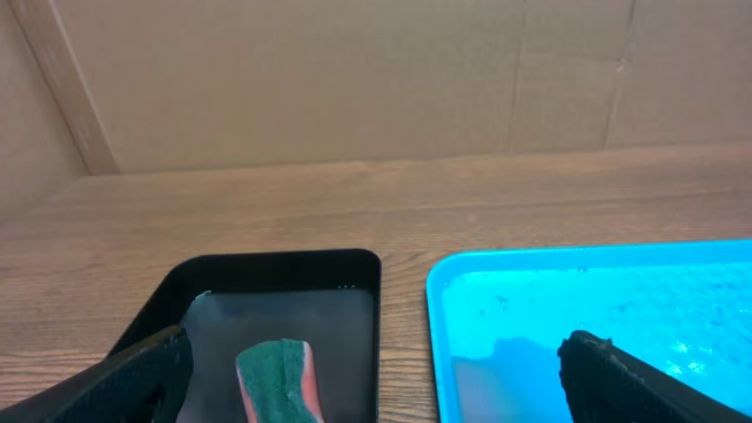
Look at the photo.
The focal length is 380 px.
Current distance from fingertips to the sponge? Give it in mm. 187 millimetres
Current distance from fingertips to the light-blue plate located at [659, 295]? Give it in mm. 329 millimetres
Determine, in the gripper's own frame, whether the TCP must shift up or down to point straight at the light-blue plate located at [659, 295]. down
